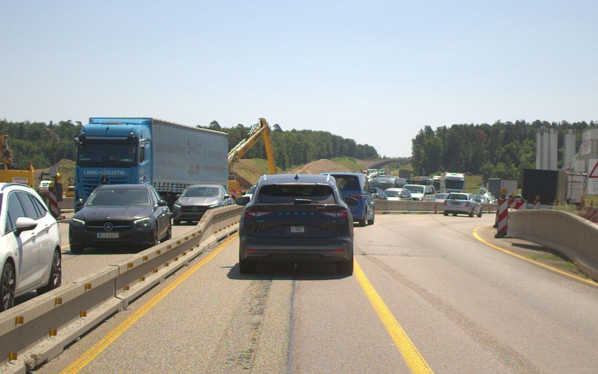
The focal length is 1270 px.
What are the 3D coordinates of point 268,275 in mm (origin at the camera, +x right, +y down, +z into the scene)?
(-472, 1377, 19786)

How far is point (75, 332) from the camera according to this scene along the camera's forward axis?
11472mm

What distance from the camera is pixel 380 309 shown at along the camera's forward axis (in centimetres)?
1487

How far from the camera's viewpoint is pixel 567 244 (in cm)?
2655

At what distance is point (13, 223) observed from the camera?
14137 mm

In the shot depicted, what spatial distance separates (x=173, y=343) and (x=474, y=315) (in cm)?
419

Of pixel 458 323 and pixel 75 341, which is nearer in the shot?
pixel 75 341

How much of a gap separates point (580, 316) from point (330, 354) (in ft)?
15.4

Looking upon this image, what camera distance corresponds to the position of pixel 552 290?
18.4 meters

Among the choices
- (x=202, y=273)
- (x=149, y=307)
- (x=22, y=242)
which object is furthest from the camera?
(x=202, y=273)

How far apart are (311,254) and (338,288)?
1.19 metres

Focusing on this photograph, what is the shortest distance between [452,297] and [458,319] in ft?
8.78

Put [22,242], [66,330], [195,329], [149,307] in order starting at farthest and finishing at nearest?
1. [149,307]
2. [22,242]
3. [195,329]
4. [66,330]

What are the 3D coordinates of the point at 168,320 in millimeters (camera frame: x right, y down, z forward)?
(-1402, 1422, 13571)

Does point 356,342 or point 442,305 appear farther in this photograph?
point 442,305

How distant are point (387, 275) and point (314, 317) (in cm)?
619

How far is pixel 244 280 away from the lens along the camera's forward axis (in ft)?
62.0

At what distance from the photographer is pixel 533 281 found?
1996cm

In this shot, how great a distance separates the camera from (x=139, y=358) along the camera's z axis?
35.6 feet

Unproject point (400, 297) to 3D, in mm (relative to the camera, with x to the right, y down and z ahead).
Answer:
(1327, 1424, 16485)

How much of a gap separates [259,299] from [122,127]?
32908mm

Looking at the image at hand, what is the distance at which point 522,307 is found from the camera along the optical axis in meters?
15.6

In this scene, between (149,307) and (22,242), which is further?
(149,307)
